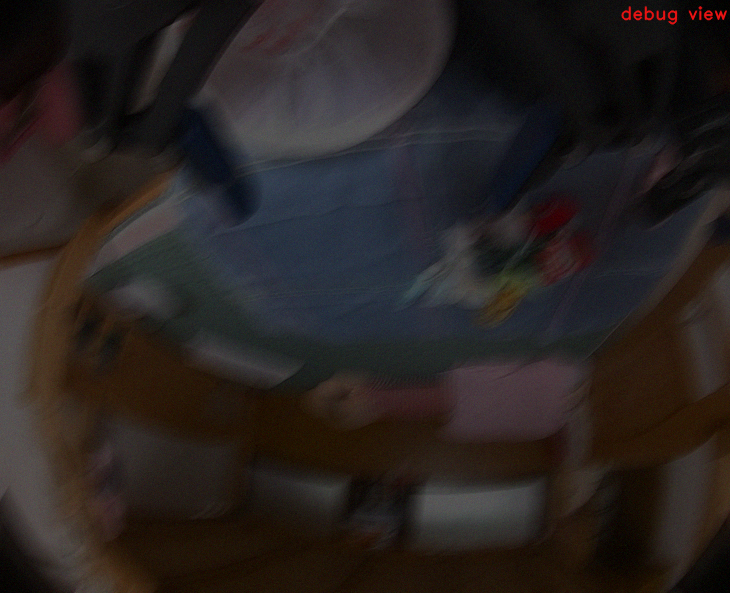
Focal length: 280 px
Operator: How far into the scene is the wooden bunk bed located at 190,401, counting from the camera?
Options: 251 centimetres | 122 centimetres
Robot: 122 centimetres
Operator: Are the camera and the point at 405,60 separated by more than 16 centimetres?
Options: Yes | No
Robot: Yes
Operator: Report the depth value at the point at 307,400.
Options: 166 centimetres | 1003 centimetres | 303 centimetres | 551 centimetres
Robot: 166 centimetres
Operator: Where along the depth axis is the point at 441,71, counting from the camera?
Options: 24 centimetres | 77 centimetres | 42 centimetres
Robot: 24 centimetres
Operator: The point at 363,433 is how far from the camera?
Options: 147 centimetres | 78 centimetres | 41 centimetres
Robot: 147 centimetres
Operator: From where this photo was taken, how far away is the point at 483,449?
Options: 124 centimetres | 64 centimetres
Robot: 124 centimetres
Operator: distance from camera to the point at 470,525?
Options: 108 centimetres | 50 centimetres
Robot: 108 centimetres
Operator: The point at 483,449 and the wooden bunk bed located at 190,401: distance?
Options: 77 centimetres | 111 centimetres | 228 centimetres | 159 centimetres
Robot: 159 centimetres
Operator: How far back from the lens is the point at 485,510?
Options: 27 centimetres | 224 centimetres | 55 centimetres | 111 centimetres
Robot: 111 centimetres
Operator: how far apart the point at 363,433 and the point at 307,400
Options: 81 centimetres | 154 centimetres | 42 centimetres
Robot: 42 centimetres
